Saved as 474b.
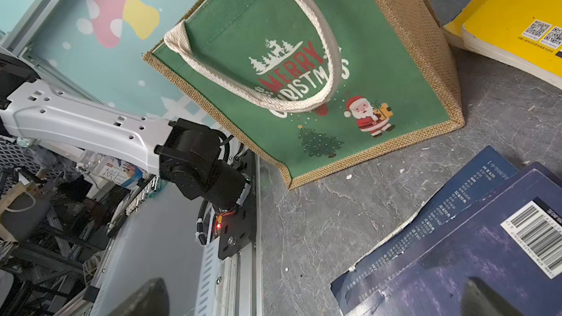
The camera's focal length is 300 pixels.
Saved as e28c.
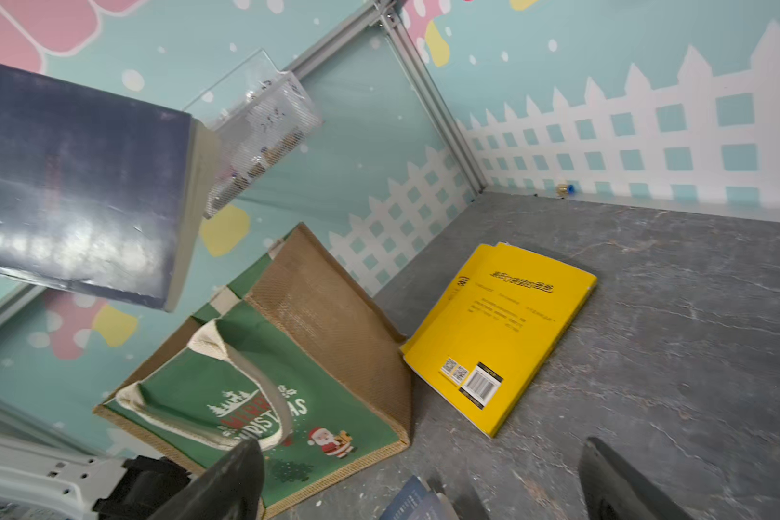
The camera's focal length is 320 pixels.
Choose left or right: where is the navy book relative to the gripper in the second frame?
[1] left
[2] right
[1] left

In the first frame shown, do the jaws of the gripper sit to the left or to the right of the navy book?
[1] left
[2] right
[1] left

